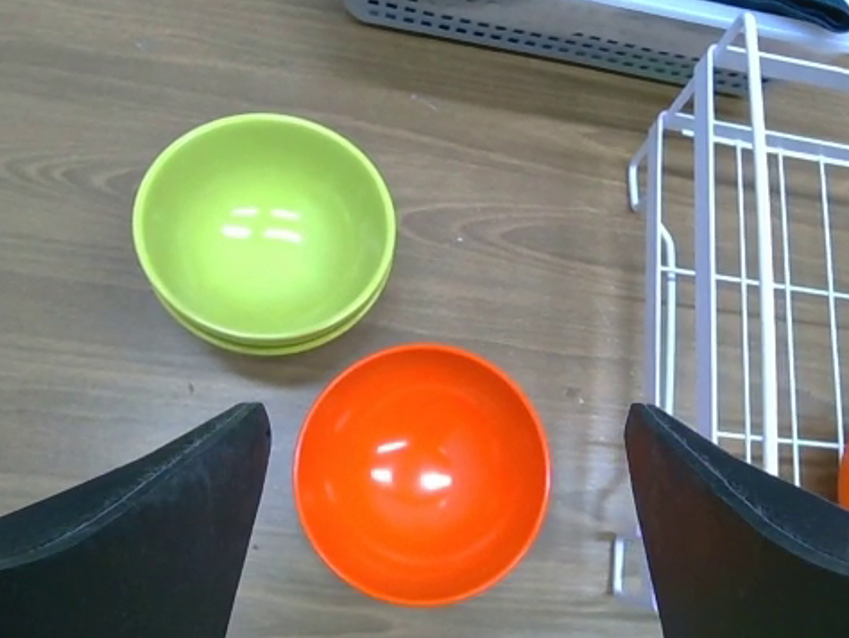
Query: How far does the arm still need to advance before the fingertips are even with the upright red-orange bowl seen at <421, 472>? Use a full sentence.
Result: Counting only the direction the gripper points, the upright red-orange bowl seen at <421, 472> is ahead of the jaw tips by 8.2 centimeters.
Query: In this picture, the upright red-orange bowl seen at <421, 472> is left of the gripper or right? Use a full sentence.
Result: For alignment with the upright red-orange bowl seen at <421, 472>, the direction of travel is left.
